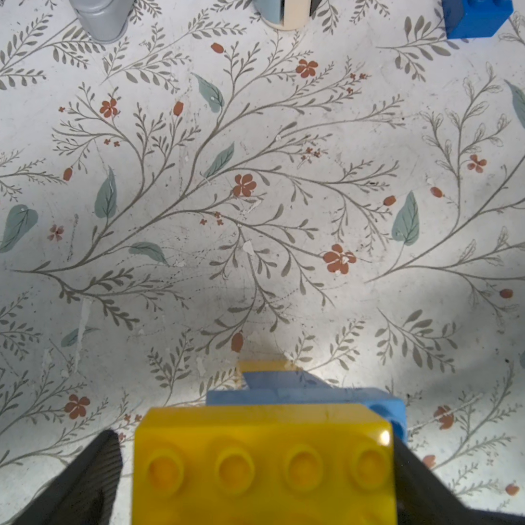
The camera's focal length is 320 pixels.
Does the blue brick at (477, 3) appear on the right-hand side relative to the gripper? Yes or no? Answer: Yes
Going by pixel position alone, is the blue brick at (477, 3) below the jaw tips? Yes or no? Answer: No
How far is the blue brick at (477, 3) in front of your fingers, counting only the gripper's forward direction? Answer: Around 19.2cm
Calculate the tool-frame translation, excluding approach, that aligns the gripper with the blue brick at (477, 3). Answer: 15.0cm to the right, then 13.3cm up
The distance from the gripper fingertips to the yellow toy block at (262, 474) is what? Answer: Around 2.4cm
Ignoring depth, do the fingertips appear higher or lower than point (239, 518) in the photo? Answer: Higher
